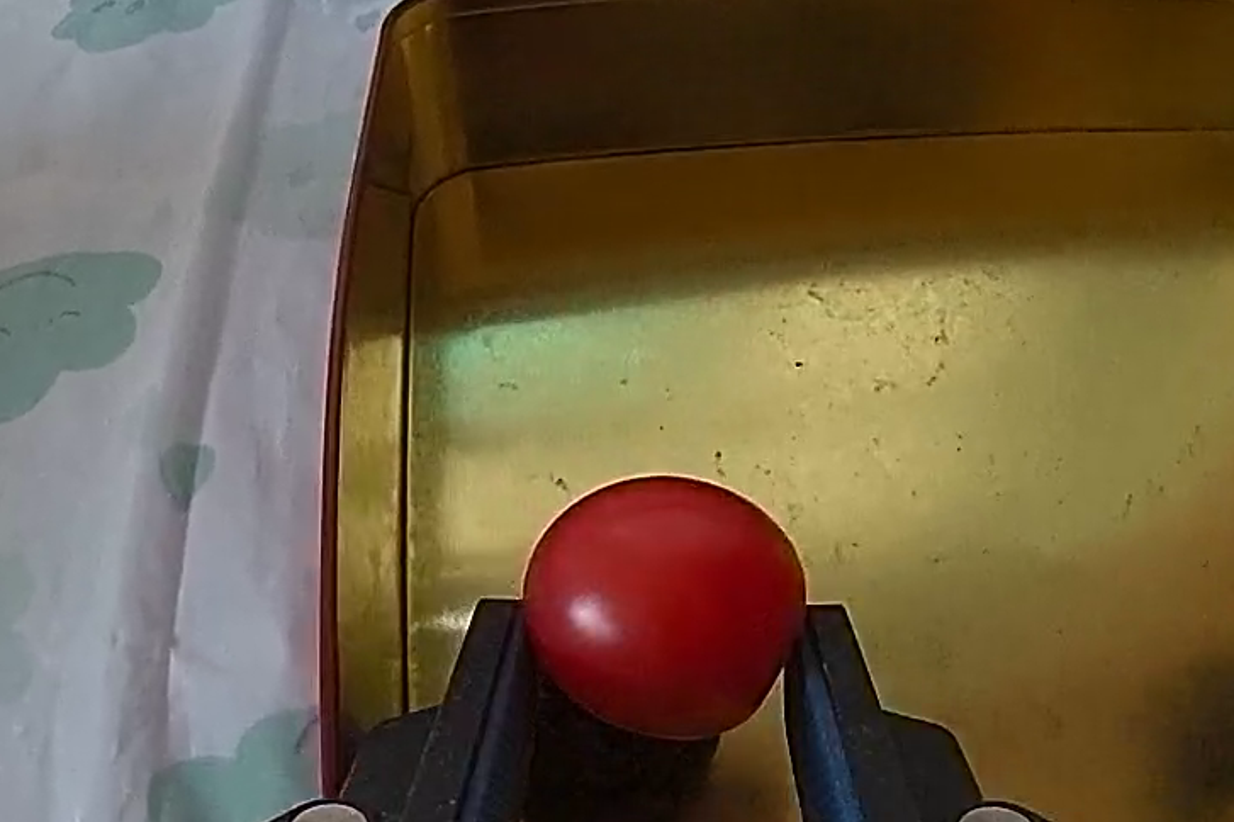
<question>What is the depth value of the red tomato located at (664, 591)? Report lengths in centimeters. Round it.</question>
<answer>11 cm</answer>
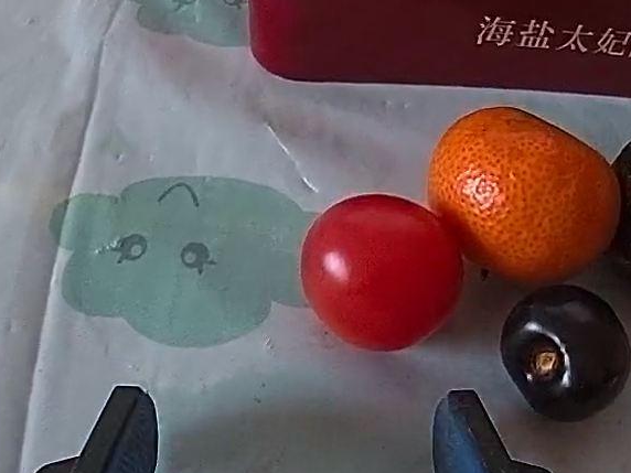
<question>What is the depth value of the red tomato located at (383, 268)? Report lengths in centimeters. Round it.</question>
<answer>12 cm</answer>
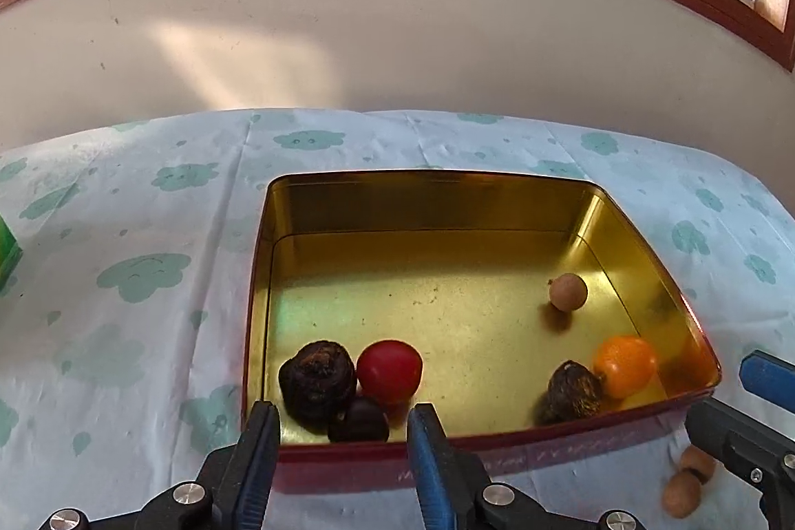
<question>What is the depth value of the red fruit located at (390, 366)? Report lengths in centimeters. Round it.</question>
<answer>19 cm</answer>
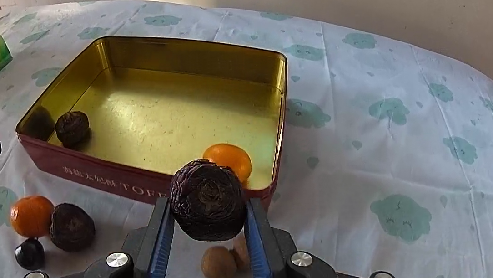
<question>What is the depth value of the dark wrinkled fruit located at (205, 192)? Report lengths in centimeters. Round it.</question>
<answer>11 cm</answer>
